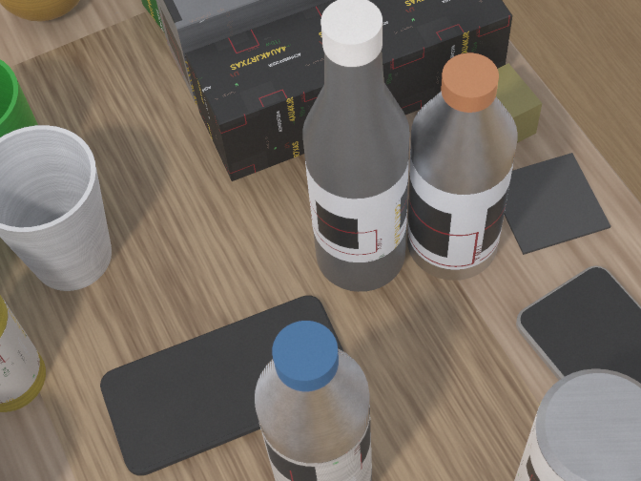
Q: what depth is the phone seen at (197, 388) at
Measure in mm. Just the number.
A: 685
Q: Tell me the distance between the camera and the bottle seen at (357, 155). Measure in mm. Just the number.
A: 593
Q: depth check: the spot at (480, 202) beyond the spot at (258, 385)? Yes or no?
A: yes
Q: I need the actual distance from the bottle seen at (357, 155) to the phone seen at (197, 388), not the on-screen one. Measure in mm. Just the number.
A: 192
Q: At what distance from the camera does the spot at (573, 319) appear? Measure in mm. Just the number.
A: 697
Q: Using depth, how far is the spot at (519, 19) from the spot at (480, 202)? Measure in mm. Just the number.
A: 1406
Q: distance from camera to the spot at (585, 156)? Measure in mm. Just the number.
A: 767
